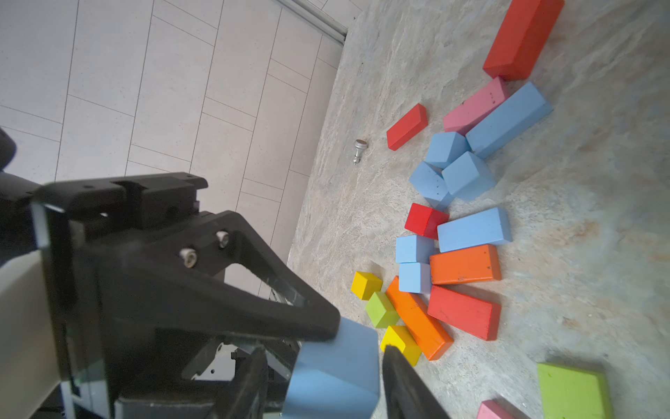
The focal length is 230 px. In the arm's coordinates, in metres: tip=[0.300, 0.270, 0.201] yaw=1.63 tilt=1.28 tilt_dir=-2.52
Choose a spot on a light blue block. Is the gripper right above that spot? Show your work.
Light blue block: pixel (336, 377)
Going straight down, the gripper lands at: (326, 356)
Gap right in the image ~ 0.012 m
Gap up in the image ~ -0.006 m
Image right, in the arm's axes = (cos(yaw), sin(yaw)) = (cos(1.63), sin(1.63)) = (-0.059, 0.998)
Image up, in the arm's axes = (-sin(yaw), cos(yaw)) = (-0.998, -0.059)
Move = gap right * image right + gap up * image up = 0.012 * (-0.059, 0.998) + (-0.006) * (-0.998, -0.059) = (0.005, 0.012) m
Target = tip + move = (0.300, 0.270) + (0.005, 0.012) = (0.305, 0.282) m
Length of the move = sqrt(0.005**2 + 0.012**2) = 0.013 m
Lined up (within 0.02 m)? 0.013 < 0.02, so yes
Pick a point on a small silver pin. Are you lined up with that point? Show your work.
Small silver pin: pixel (358, 148)
Going straight down, the gripper lands at: (326, 356)
Gap right in the image ~ -0.166 m (as if seen from straight overhead; perspective puts the point's pixel right of the landing spot)
Gap up in the image ~ 0.321 m
Image right, in the arm's axes = (cos(yaw), sin(yaw)) = (cos(1.63), sin(1.63)) = (-0.059, 0.998)
Image up, in the arm's axes = (-sin(yaw), cos(yaw)) = (-0.998, -0.059)
Move = gap right * image right + gap up * image up = -0.166 * (-0.059, 0.998) + 0.321 * (-0.998, -0.059) = (-0.311, -0.185) m
Target = tip + move = (0.300, 0.270) + (-0.311, -0.185) = (-0.011, 0.085) m
Length of the move = sqrt((-0.311)**2 + (-0.185)**2) = 0.362 m
Lined up (within 0.02 m)? 0.362 >= 0.02, so no
